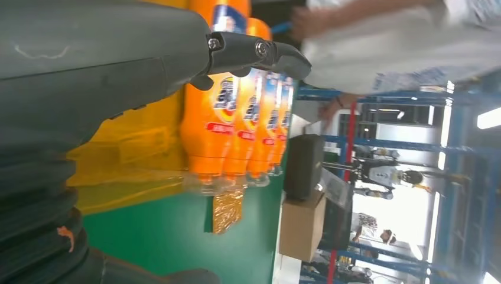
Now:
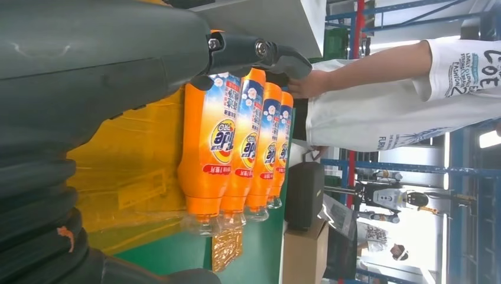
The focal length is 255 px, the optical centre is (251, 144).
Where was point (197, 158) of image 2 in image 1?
[200, 115]
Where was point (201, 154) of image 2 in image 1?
[204, 111]
